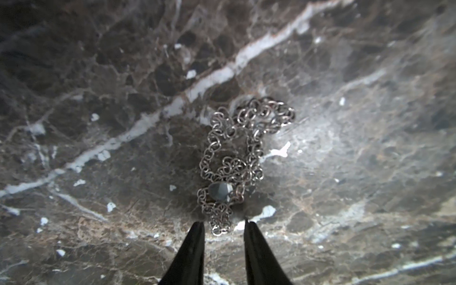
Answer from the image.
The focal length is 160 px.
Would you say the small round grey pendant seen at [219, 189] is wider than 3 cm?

no

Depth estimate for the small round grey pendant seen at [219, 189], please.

approximately 9.5 cm

